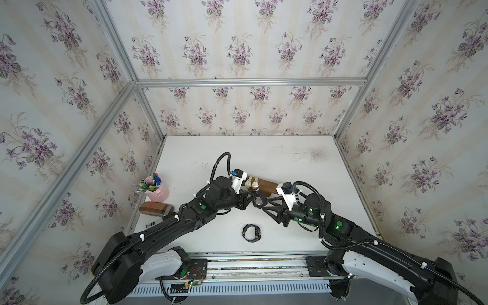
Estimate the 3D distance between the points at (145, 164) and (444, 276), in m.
1.230
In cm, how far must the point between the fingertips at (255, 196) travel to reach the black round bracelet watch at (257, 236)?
17.5
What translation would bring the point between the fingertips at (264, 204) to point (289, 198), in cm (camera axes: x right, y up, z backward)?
7.5, 4.0, 7.9
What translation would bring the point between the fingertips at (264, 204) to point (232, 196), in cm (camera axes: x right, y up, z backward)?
-12.0, 3.6, 2.6
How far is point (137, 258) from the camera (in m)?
0.399
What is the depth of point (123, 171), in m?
0.884
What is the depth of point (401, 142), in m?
0.796
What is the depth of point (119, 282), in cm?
38.4
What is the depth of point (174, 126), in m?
1.185
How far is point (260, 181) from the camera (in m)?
0.906
